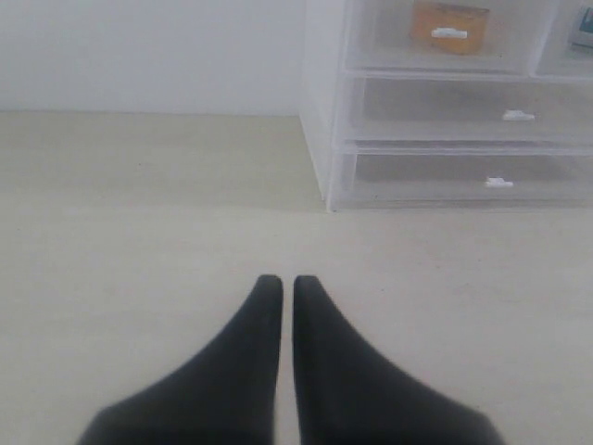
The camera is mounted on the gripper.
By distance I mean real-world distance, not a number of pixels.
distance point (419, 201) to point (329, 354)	43.6 centimetres
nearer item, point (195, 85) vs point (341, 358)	point (341, 358)
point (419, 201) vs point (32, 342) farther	point (419, 201)
